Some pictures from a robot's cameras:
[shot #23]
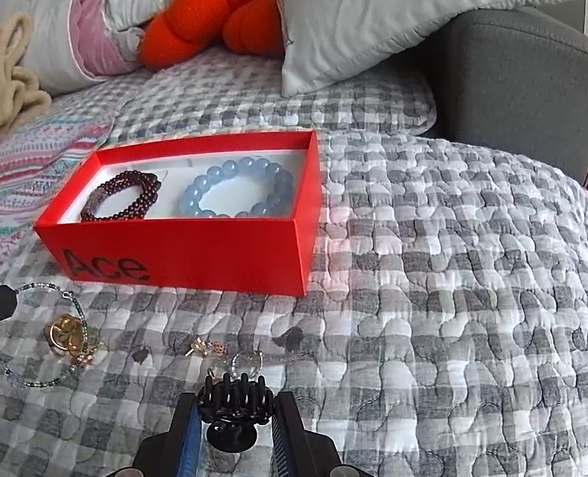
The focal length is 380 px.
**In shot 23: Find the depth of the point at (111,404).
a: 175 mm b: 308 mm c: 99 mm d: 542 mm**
a

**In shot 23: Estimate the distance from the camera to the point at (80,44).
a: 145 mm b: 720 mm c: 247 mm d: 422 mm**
b

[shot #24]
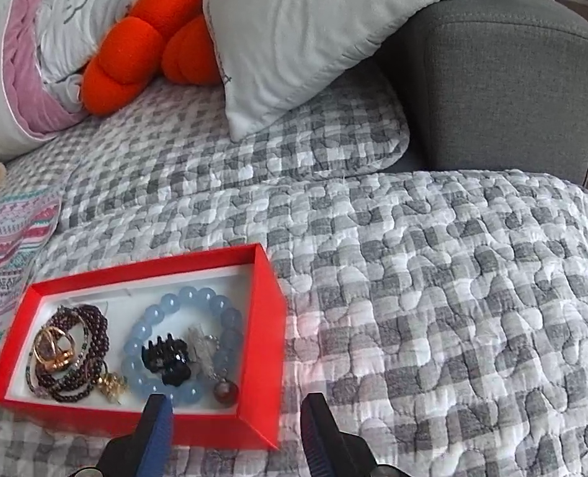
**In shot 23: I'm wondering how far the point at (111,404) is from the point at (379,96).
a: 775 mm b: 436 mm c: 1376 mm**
b

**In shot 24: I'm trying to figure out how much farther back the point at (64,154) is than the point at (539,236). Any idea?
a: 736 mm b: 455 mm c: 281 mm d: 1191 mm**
b

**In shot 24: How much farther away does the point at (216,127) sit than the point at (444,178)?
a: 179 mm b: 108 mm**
a

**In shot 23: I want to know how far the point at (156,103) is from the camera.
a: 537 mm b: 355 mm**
a

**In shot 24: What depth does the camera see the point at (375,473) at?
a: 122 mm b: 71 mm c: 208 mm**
b

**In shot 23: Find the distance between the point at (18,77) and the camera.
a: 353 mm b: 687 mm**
b

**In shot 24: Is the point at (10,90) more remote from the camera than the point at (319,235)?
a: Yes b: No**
a

